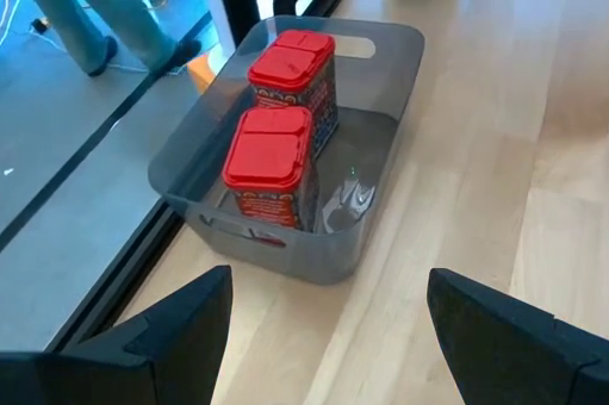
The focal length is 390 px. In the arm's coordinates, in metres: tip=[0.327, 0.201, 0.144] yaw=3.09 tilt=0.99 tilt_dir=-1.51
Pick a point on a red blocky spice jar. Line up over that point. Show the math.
Red blocky spice jar: at (291, 73)
Going straight down, the gripper lands at: (345, 398)
Error right in the picture ≈ -0.017 m
Error up in the picture ≈ 0.192 m
Picture right, in the arm's axes = (cos(yaw), sin(yaw)) = (cos(3.09), sin(3.09)) = (-0.999, 0.052)
Picture up, in the arm's axes = (-sin(yaw), cos(yaw)) = (-0.052, -0.999)
Move = error right * picture right + error up * picture up = -0.017 * (-0.999, 0.052) + 0.192 * (-0.052, -0.999) = (0.007, -0.193) m
Goal = tip + move = (0.327, 0.201) + (0.007, -0.193) = (0.334, 0.008) m
Length of the move = sqrt(0.007^2 + (-0.193)^2) = 0.193 m
Lined up before moving (within 0.02 m)? 0.193 >= 0.02, so no
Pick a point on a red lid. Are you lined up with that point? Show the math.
Red lid: at (267, 156)
Going straight down, the gripper lands at: (345, 398)
Error right in the picture ≈ -0.032 m
Error up in the picture ≈ 0.117 m
Picture right, in the arm's axes = (cos(yaw), sin(yaw)) = (cos(3.09), sin(3.09)) = (-0.999, 0.052)
Picture up, in the arm's axes = (-sin(yaw), cos(yaw)) = (-0.052, -0.999)
Move = error right * picture right + error up * picture up = -0.032 * (-0.999, 0.052) + 0.117 * (-0.052, -0.999) = (0.026, -0.119) m
Goal = tip + move = (0.327, 0.201) + (0.026, -0.119) = (0.353, 0.082) m
Length of the move = sqrt(0.026^2 + (-0.119)^2) = 0.122 m
Lined up (within 0.02 m)? 0.122 >= 0.02, so no
